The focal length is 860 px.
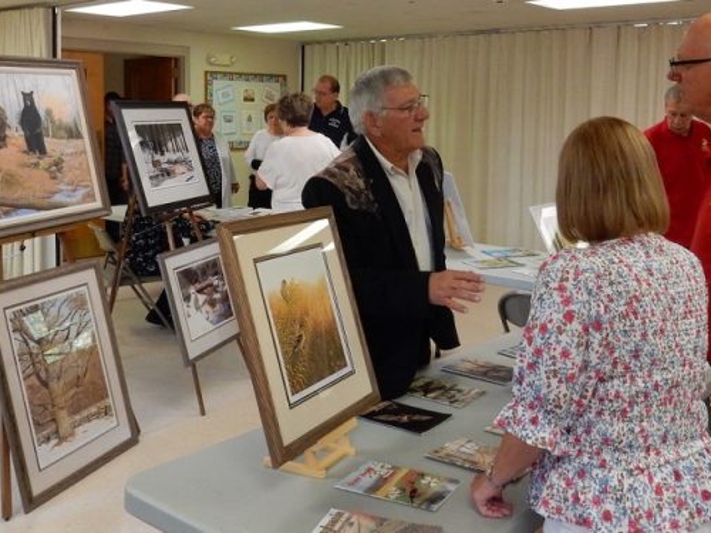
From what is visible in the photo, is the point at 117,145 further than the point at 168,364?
Yes

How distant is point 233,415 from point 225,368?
0.83 m

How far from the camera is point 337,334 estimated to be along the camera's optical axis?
1599mm

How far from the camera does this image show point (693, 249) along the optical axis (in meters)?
1.73

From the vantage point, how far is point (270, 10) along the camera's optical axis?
24.8ft

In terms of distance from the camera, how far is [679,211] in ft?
8.74

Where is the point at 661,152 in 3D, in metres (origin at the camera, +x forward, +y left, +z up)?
(2.70, -0.98, 0.36)

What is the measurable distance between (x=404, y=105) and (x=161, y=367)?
3.34 m

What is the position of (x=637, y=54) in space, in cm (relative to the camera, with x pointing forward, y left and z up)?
(775, -259, 194)

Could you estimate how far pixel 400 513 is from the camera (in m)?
1.38

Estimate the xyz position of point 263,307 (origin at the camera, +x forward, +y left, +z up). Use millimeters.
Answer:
(1411, 149, -67)

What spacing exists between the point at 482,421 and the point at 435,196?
709mm

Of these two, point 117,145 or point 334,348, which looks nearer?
point 334,348

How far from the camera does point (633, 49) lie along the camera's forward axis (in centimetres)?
777

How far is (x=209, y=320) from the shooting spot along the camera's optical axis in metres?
3.80

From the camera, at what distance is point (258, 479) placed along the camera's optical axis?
149cm

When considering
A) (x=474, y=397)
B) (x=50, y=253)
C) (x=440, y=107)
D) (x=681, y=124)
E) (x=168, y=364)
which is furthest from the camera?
(x=440, y=107)

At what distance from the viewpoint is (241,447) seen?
1.63m

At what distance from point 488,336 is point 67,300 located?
3.44 m

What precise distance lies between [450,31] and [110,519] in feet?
22.6

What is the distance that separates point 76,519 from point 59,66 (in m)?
1.58

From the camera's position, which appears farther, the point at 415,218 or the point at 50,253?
the point at 50,253

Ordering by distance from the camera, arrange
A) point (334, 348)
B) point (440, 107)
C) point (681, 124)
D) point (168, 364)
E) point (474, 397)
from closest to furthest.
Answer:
point (334, 348) < point (474, 397) < point (681, 124) < point (168, 364) < point (440, 107)
